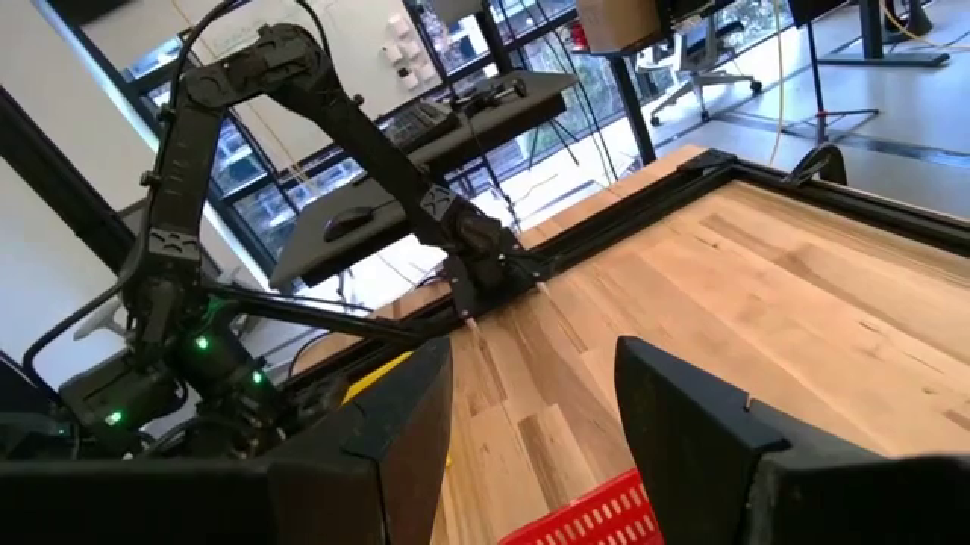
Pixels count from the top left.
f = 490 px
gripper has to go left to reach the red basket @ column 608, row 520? No
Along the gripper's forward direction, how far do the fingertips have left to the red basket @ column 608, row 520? 15.0cm
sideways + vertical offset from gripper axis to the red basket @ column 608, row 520 Right: 6.5cm, down: 21.3cm
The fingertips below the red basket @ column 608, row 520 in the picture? No
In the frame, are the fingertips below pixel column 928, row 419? No
